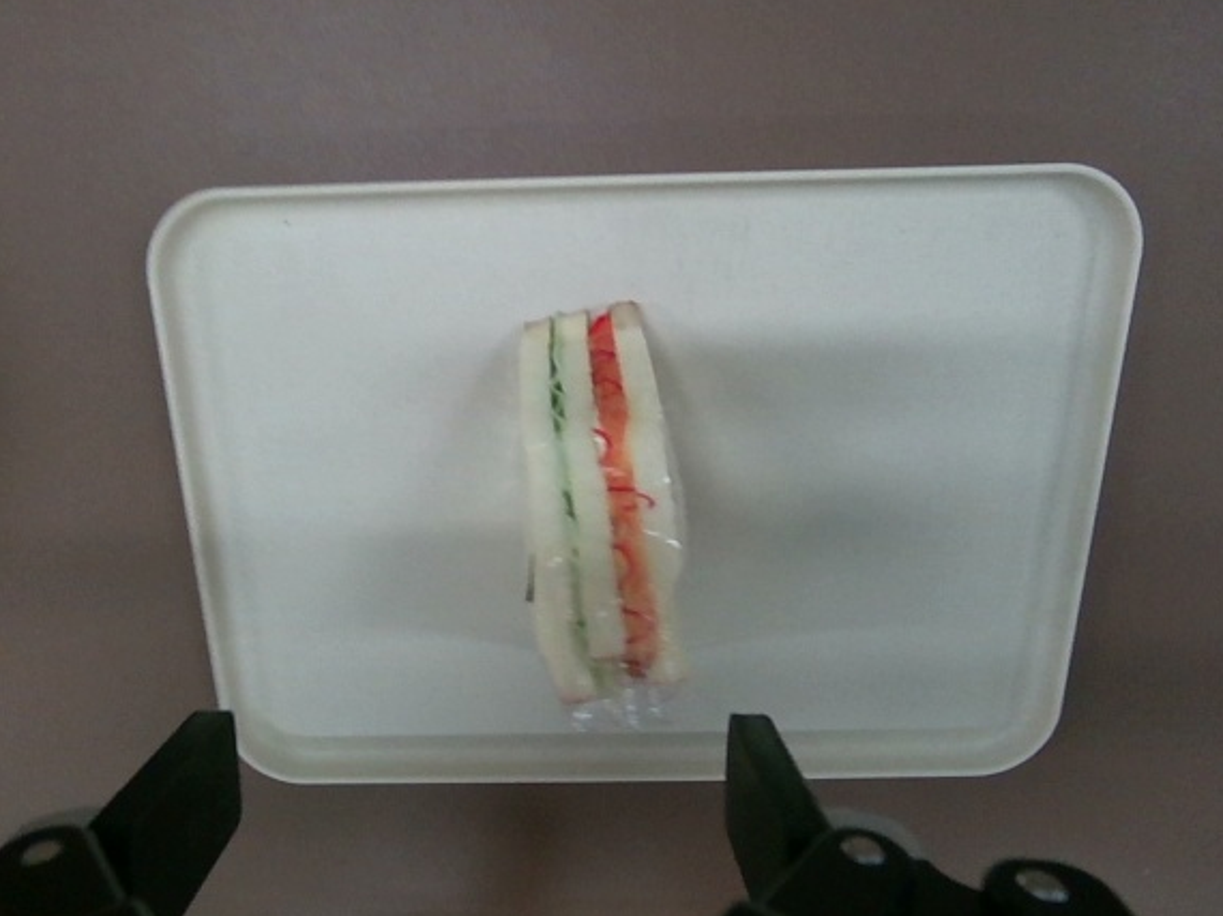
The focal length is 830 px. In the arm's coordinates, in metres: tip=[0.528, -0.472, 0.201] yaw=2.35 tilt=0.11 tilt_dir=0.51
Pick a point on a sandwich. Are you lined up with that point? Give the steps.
Sandwich: pixel (597, 503)
Spot straight below the gripper: (524, 504)
Offset right in the picture ~ 0.025 m
Offset up in the picture ~ 0.002 m
Picture right, in the arm's axes = (cos(yaw), sin(yaw)) = (cos(2.35), sin(2.35)) = (-0.703, 0.711)
Picture up, in the arm's axes = (-sin(yaw), cos(yaw)) = (-0.711, -0.703)
Move = offset right * picture right + offset up * picture up = 0.025 * (-0.703, 0.711) + 0.002 * (-0.711, -0.703) = (-0.019, 0.016) m
Goal = tip + move = (0.528, -0.472) + (-0.019, 0.016) = (0.509, -0.456) m
Distance to move = sqrt((-0.019)**2 + 0.016**2) = 0.025 m
Lined up (within 0.02 m)? 0.025 >= 0.02, so no
